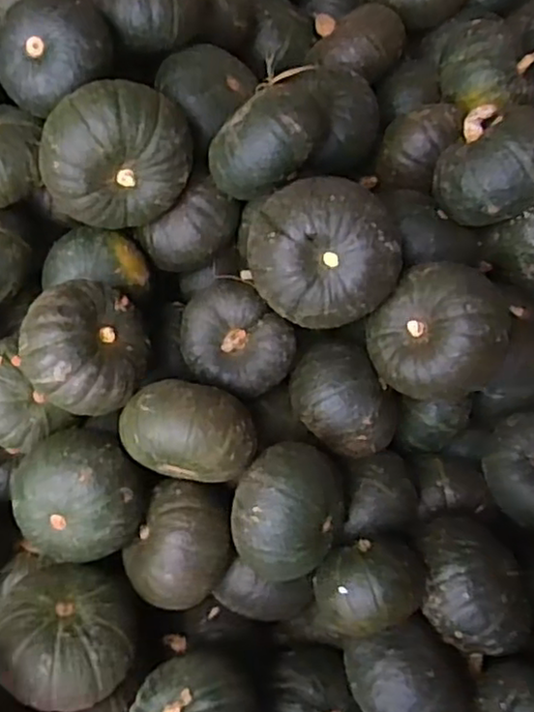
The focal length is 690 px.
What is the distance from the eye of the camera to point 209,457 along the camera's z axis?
1.690 ft

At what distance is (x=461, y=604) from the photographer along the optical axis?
0.56 m

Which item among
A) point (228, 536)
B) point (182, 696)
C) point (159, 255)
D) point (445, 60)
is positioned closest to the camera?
point (182, 696)

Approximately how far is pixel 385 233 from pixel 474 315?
0.09m

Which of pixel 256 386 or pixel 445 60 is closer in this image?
pixel 256 386

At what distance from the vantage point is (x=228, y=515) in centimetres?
56.1

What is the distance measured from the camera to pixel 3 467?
593mm

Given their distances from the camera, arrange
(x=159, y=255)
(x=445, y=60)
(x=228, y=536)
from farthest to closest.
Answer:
(x=445, y=60) → (x=159, y=255) → (x=228, y=536)

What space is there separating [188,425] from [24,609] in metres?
0.19

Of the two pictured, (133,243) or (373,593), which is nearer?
(373,593)

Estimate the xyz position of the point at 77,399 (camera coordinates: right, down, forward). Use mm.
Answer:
(-145, 33, 523)

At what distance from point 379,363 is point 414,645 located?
0.22 metres

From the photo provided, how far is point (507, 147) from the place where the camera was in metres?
0.58

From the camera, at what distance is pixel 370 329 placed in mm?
602

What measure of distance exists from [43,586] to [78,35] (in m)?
0.44

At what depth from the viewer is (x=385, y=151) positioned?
0.69 metres

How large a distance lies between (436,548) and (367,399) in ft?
0.44

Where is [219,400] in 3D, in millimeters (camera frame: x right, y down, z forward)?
(-37, 33, 525)

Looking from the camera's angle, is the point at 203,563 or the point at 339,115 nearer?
the point at 203,563

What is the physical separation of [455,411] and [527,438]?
70 millimetres

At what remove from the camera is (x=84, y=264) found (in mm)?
593

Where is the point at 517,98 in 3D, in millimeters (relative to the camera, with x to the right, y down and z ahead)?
(245, -255, 691)

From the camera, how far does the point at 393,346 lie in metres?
0.58
